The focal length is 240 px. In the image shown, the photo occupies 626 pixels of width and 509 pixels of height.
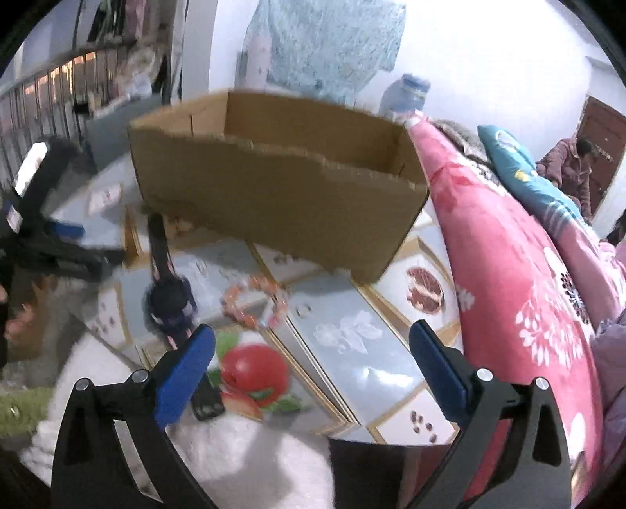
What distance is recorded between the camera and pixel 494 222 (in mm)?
310

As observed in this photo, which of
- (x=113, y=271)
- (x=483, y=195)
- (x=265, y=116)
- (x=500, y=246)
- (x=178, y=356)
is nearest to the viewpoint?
(x=178, y=356)

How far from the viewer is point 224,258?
0.223m

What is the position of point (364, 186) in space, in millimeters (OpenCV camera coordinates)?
(38, -51, 164)

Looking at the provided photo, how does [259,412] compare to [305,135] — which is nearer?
[259,412]

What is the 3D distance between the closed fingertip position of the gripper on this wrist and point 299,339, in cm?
6.0

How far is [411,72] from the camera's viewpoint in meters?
1.467

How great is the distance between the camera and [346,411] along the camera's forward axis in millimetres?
149

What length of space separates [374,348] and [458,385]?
13.0 centimetres

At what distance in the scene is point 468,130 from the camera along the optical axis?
0.638 m

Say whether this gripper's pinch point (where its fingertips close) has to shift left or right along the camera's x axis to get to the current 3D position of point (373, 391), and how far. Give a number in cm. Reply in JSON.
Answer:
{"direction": "right", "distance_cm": 4.7}

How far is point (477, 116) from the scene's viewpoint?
1532 millimetres

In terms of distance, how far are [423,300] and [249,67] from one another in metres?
2.206

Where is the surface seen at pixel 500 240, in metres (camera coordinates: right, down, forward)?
(0.288, -0.027, 0.282)

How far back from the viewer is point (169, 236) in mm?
227

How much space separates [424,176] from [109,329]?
0.973ft

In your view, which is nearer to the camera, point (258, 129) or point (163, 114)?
point (163, 114)

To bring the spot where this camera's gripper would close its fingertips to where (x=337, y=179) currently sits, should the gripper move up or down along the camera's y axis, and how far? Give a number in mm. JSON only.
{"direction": "up", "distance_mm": 93}

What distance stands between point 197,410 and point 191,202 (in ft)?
0.633

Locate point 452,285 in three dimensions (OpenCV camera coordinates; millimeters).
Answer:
(174, 32, 258)

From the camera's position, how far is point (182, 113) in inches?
9.63

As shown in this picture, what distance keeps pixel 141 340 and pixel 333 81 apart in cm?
226.7

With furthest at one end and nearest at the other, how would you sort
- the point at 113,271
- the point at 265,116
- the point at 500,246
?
1. the point at 265,116
2. the point at 500,246
3. the point at 113,271

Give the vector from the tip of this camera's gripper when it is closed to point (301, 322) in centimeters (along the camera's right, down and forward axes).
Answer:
(-0.8, 1.5, 6.4)

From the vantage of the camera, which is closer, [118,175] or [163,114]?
[163,114]

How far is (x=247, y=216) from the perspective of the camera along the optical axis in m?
0.216

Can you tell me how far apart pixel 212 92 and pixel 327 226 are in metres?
0.293
